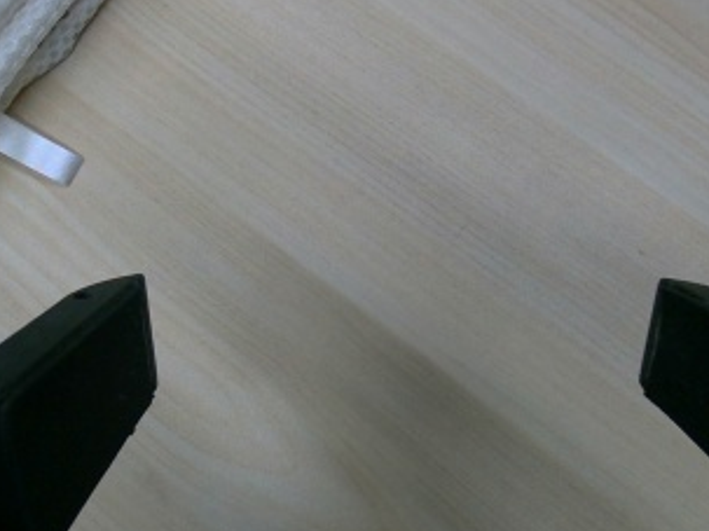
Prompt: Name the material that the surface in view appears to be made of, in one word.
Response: Wood

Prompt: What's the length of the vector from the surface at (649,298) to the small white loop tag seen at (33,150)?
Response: About 18.8 cm apart.

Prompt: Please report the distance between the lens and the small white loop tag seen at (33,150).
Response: Its depth is about 15.5 cm.

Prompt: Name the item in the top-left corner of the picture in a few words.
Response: White textured fabric with a ribbon loop

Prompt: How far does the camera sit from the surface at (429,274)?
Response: About 14.9 cm.

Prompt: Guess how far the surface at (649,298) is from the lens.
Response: I'd estimate 14.5 cm.

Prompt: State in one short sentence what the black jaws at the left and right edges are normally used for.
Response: They are used to grip and hold objects.

